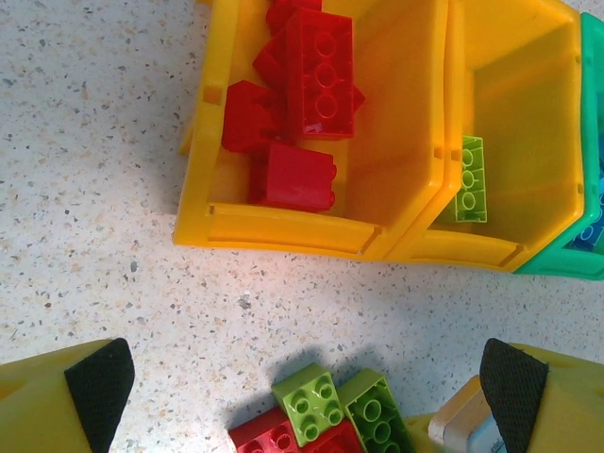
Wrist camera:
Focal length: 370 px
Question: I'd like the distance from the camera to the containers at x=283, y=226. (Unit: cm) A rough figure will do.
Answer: Looks like 19 cm.

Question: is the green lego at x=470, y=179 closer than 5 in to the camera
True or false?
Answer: false

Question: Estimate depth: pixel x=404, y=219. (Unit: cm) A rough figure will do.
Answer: It's roughly 20 cm from the lens.

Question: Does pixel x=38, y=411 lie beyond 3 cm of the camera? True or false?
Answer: true

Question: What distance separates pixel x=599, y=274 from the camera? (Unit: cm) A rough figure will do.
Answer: I'd say 31 cm.

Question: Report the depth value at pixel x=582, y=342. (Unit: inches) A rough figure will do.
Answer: 14 in.

